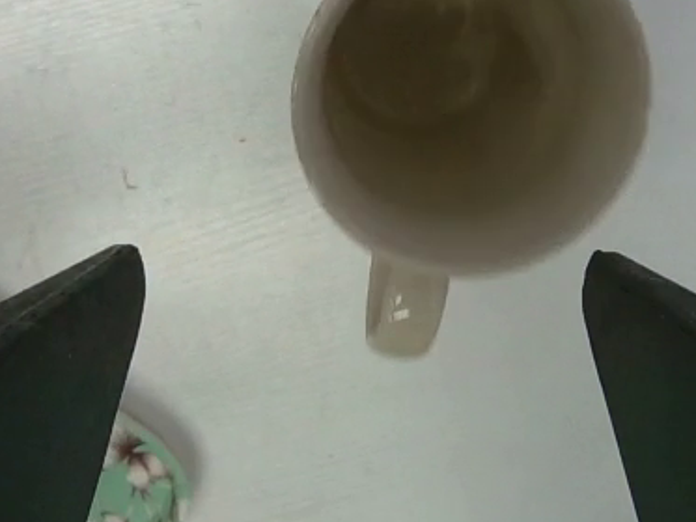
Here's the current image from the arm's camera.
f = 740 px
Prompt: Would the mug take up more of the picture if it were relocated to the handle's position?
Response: yes

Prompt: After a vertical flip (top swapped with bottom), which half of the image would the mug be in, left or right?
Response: right

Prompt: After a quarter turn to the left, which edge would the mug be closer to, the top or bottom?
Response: top

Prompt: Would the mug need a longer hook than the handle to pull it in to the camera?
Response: yes

